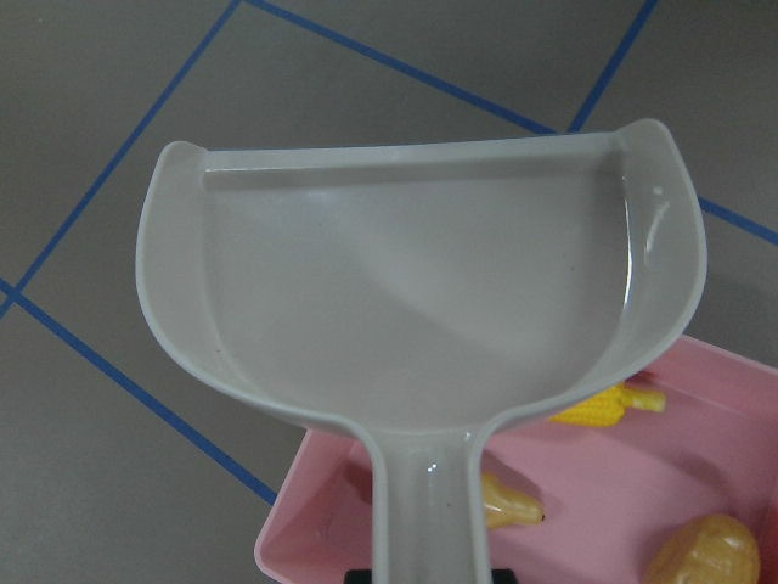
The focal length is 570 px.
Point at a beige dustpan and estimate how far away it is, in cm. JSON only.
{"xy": [413, 293], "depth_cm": 24.8}
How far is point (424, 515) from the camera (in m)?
0.15
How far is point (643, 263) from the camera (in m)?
0.24
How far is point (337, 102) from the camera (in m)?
0.57
